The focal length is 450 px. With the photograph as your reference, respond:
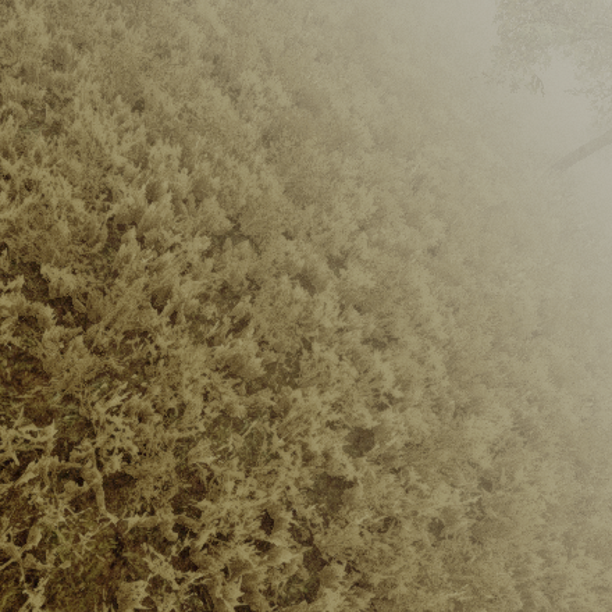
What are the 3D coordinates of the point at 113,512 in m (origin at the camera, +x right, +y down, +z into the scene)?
(-1.40, 1.50, 2.98)

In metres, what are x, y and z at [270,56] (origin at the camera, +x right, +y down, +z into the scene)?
(-0.62, -4.01, 7.81)

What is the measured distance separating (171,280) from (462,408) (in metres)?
4.55

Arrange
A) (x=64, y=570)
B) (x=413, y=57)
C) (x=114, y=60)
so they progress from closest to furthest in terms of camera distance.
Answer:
(x=64, y=570) < (x=114, y=60) < (x=413, y=57)

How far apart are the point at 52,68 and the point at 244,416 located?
155 inches

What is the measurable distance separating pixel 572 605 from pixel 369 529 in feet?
9.61

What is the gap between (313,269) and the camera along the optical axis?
225 inches

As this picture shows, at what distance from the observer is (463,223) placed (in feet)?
28.7

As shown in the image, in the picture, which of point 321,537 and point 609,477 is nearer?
point 321,537

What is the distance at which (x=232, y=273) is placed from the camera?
187 inches

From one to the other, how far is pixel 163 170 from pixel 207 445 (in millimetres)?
2810

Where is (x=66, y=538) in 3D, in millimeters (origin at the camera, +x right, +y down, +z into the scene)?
(-1611, 1563, 2729)

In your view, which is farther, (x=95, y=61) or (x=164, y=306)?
(x=95, y=61)

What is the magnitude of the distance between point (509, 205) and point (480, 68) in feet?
29.3

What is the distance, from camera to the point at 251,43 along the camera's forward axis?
21.6 feet

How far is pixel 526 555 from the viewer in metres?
5.13

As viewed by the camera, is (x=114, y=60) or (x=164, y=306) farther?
(x=114, y=60)

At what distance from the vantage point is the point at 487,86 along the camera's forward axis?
16506 mm

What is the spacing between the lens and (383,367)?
488cm

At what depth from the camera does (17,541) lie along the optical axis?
2567 millimetres

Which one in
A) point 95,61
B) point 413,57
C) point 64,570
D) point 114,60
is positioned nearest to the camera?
point 64,570

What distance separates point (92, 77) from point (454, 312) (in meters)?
6.08

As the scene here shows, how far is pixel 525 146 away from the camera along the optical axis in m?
15.9
